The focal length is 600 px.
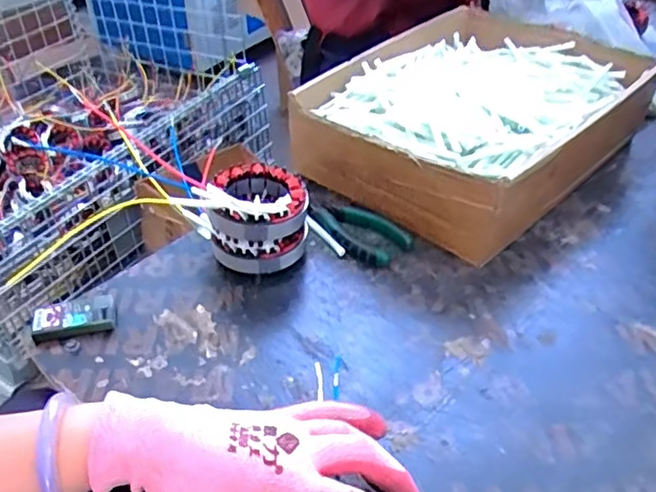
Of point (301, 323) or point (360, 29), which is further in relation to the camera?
point (360, 29)

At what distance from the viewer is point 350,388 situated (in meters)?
0.445

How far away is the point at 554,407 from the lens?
439 mm

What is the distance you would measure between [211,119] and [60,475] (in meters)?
1.102

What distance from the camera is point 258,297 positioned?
1.706 ft

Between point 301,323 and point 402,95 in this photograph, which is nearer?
point 301,323

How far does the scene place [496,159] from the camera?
556 millimetres

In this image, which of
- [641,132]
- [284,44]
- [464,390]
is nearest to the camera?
[464,390]

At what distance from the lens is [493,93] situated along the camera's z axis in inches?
24.62

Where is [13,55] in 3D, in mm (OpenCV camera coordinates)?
(-852, -516, 1579)

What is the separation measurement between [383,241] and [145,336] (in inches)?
9.30

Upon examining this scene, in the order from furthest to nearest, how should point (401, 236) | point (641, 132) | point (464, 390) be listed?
1. point (641, 132)
2. point (401, 236)
3. point (464, 390)

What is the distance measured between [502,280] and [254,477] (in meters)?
0.316

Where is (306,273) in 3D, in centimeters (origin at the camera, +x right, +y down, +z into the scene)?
(-2.1, 2.5, 54.1)

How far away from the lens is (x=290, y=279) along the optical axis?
535 millimetres

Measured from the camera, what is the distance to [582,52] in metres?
0.711

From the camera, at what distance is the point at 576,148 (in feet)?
1.850

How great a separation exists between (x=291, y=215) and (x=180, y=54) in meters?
1.094

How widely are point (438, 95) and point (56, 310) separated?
40.3 cm

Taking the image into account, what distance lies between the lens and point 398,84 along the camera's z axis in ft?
2.102

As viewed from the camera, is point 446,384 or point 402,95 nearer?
point 446,384

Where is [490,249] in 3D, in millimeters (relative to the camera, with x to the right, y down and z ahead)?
(139, 4, 550)

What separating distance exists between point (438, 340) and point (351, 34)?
0.713 meters
